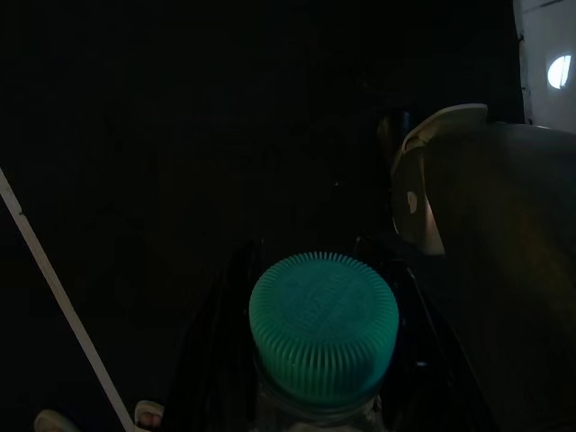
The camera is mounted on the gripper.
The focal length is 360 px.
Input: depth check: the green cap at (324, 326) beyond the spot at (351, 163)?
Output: No.
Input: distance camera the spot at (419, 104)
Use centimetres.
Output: 57.7 centimetres.
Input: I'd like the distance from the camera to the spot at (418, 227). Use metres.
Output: 0.251 metres.
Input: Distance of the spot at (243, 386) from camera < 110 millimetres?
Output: Yes.
